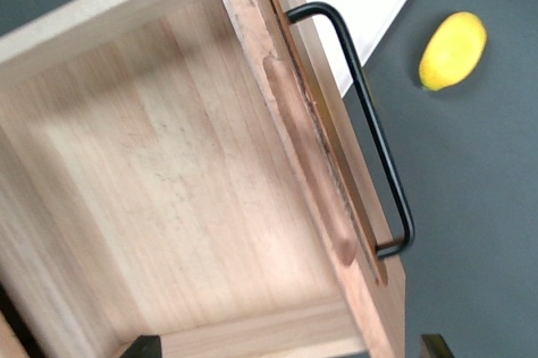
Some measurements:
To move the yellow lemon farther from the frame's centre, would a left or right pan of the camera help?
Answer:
Left.
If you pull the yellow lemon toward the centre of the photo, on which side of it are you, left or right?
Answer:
Left.
